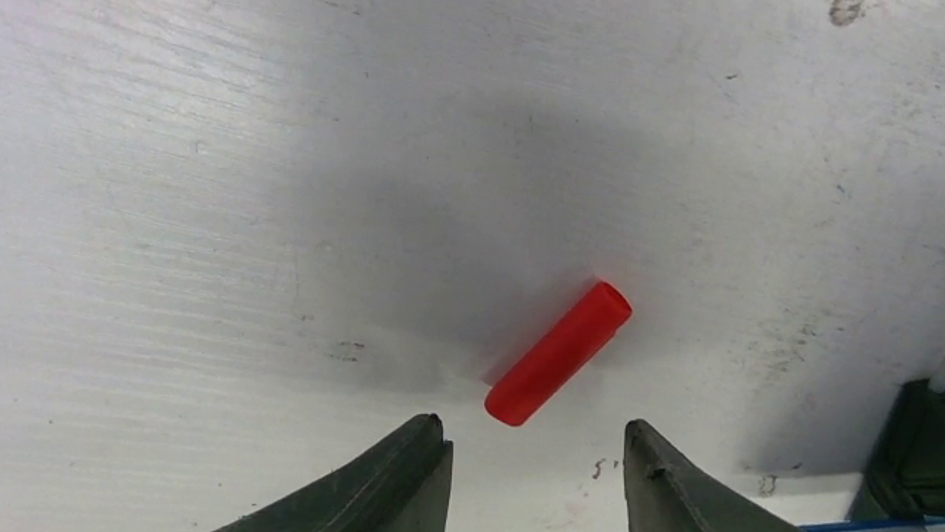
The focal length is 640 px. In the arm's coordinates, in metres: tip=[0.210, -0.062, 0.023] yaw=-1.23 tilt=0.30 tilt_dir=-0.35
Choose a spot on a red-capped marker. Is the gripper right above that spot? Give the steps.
Red-capped marker: pixel (595, 319)
Going straight down, the gripper lands at: (525, 398)
Gap right in the picture: about 0.018 m
Gap up in the picture: about 0.020 m
Picture right, in the arm's axes = (cos(yaw), sin(yaw)) = (cos(-1.23), sin(-1.23)) = (0.334, -0.942)
Picture up, in the arm's axes = (-sin(yaw), cos(yaw)) = (0.942, 0.334)
Move = gap right * picture right + gap up * picture up = 0.018 * (0.334, -0.942) + 0.020 * (0.942, 0.334) = (0.025, -0.010) m
Target = tip + move = (0.210, -0.062) + (0.025, -0.010) = (0.235, -0.072) m
Length of the move = sqrt(0.025^2 + (-0.010)^2) = 0.027 m
Lined up (within 0.02 m)? 0.027 >= 0.02, so no
